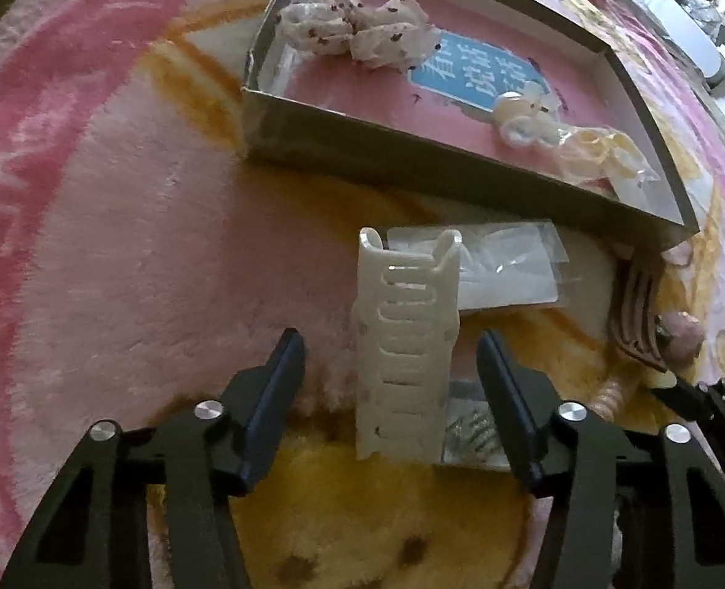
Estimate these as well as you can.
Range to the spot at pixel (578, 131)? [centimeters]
Approx. 20.6 cm.

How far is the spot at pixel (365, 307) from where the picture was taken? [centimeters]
Approx. 10.2 cm.

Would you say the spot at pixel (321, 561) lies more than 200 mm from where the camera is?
No.

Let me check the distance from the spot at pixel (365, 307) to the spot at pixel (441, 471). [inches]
Approx. 2.9 in.

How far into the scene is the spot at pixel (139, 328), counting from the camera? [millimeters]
Approx. 118 mm.

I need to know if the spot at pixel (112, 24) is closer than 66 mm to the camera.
No.

